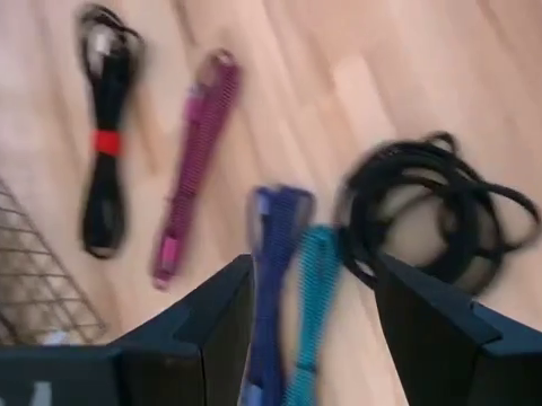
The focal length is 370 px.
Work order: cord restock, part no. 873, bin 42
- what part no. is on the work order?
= part no. 873
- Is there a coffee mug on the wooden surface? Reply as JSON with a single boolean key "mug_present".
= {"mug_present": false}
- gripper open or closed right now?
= The gripper is open.
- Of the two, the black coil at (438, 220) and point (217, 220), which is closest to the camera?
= black coil at (438, 220)
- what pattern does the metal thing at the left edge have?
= wire grid
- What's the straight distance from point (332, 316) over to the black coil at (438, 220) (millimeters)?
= 86
